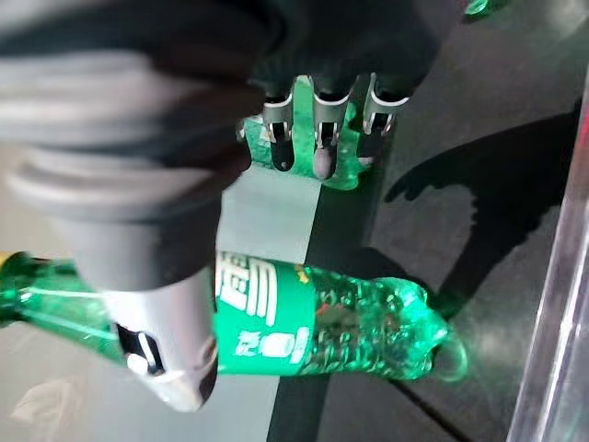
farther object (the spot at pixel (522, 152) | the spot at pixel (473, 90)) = the spot at pixel (473, 90)
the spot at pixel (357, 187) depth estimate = 29.6 centimeters
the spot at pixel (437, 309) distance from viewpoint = 18.6 centimeters
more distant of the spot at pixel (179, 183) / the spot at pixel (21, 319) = the spot at pixel (21, 319)
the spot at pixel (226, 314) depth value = 12.2 centimeters
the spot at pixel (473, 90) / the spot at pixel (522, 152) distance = 6.0 centimeters
